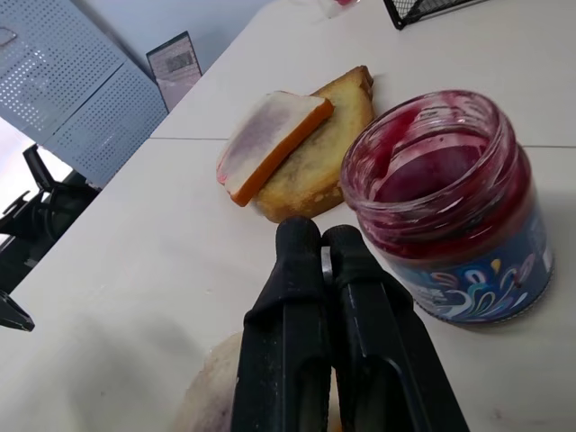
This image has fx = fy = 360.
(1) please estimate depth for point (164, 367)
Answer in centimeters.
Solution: 24.5cm
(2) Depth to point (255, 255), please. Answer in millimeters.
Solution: 265mm
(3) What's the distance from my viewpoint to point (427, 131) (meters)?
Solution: 0.134m
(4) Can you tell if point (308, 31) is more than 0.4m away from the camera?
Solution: yes
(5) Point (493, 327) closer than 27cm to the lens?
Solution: yes
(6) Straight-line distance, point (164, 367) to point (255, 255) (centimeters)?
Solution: 10.0cm
